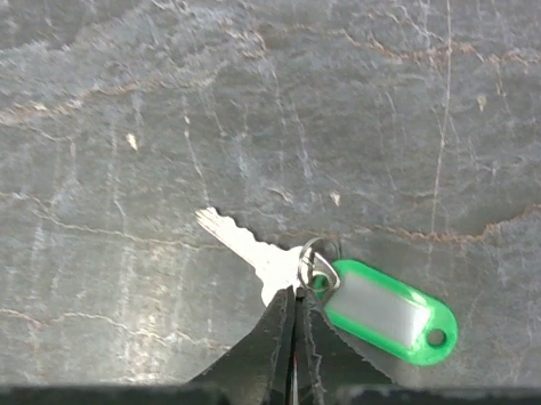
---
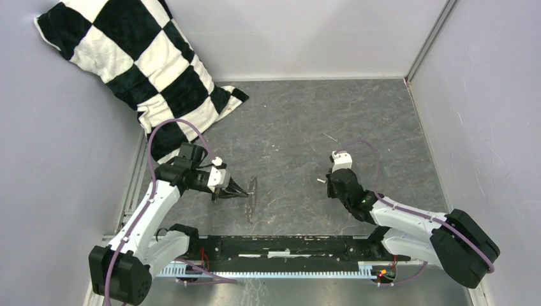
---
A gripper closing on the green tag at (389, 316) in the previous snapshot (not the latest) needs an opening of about 2.2 centimeters.
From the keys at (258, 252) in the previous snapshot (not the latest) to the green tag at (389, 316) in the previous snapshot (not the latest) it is 4.8 centimeters.
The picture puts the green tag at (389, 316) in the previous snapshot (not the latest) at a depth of 16.0 centimeters.
